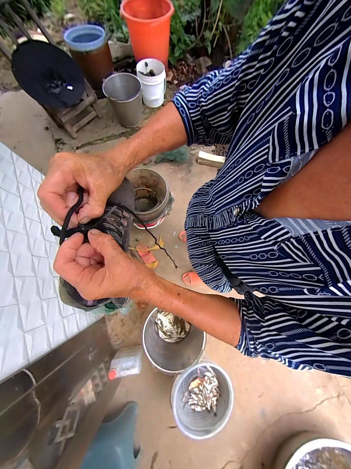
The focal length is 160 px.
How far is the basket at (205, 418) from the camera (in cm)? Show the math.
Edge pixels: (202, 362), (202, 439)
Actual size: about 40.0 cm
Size in the image = 439 - 362 = 77 px
Distance from the camera = focal length * actual size / size in the image = 160 * 40.0 / 77 = 83.1 cm
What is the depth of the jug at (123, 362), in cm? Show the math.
Edge pixels: (110, 363), (141, 363)
Actual size: about 18.8 cm
Size in the image = 141 - 110 = 31 px
Distance from the camera = focal length * actual size / size in the image = 160 * 18.8 / 31 = 97.0 cm
